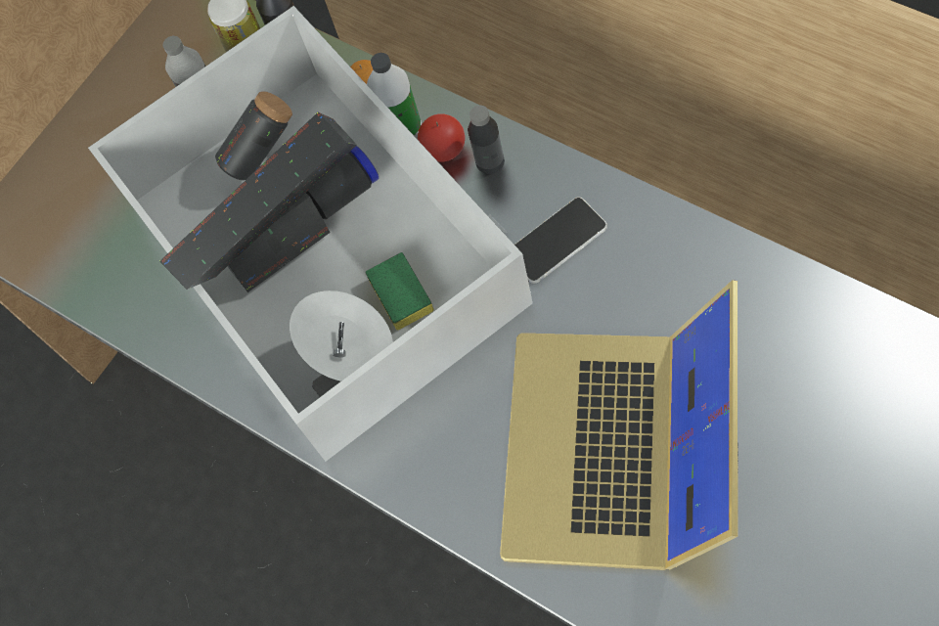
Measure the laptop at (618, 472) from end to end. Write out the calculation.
Physical size ≈ 34.8 cm
Endpoints: (618, 335), (618, 566)
Apparent size = 566 − 335 = 231 px
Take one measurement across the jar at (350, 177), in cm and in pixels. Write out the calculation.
Physical size ≈ 11.5 cm
Endpoints: (317, 209), (369, 160)
Apparent size = √((369 − 317)² + (209 − 160)²) = 71 px
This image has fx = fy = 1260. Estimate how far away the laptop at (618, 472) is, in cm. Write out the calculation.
Distance from the camera = focal length × physical size ÷ apparent size = 1260 × 34.8 ÷ 231 = 189.8 cm
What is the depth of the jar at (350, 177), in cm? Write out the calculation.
Distance from the camera = focal length × physical size ÷ apparent size = 1260 × 11.5 ÷ 71 = 204.1 cm
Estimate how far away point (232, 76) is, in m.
2.058
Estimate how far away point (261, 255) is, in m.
1.981
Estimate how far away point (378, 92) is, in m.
1.981
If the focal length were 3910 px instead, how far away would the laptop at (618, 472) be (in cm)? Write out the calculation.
Distance from the camera = focal length × physical size ÷ apparent size = 3910 × 34.8 ÷ 231 = 589.0 cm
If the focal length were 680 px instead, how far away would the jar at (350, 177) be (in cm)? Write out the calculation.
Distance from the camera = focal length × physical size ÷ apparent size = 680 × 11.5 ÷ 71 = 110.1 cm
